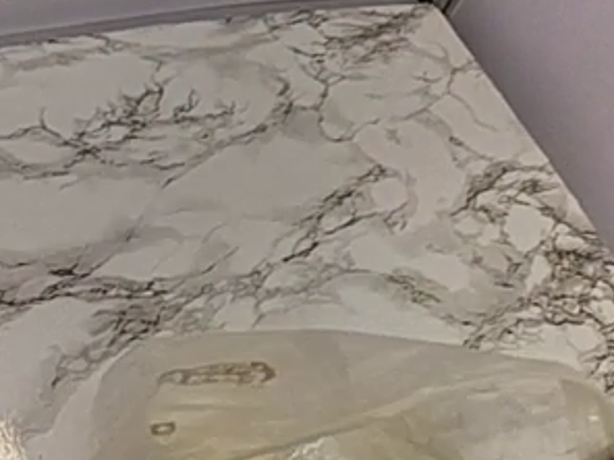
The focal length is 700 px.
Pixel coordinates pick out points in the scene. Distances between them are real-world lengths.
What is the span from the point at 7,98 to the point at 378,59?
31.8cm

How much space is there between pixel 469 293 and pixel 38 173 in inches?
12.24

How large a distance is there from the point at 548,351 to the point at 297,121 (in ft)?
0.85

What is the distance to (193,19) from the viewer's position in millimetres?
560

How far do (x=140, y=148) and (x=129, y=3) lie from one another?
0.15 meters

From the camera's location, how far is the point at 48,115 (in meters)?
0.46

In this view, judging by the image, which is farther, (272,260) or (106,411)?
(272,260)

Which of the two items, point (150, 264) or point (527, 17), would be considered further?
point (527, 17)

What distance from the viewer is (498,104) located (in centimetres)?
63.0

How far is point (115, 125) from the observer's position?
47.5 centimetres

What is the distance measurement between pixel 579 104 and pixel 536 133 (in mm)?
62

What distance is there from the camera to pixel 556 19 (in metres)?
0.61

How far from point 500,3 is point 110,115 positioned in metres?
0.41

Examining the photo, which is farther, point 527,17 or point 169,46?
point 527,17

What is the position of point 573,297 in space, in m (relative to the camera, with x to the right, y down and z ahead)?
(0.212, 0.055, 0.531)

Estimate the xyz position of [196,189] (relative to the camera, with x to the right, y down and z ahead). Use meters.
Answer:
(-0.075, -0.027, 0.469)

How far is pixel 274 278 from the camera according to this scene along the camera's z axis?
45.1cm

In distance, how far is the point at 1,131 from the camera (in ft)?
1.45

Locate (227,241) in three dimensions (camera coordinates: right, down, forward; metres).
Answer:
(-0.052, 0.007, 0.456)

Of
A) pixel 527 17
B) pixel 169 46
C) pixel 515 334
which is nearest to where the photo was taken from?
pixel 515 334

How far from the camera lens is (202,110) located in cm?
50.8

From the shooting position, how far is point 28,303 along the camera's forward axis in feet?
1.27

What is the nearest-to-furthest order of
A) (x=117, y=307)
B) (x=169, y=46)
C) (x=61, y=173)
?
(x=117, y=307), (x=61, y=173), (x=169, y=46)
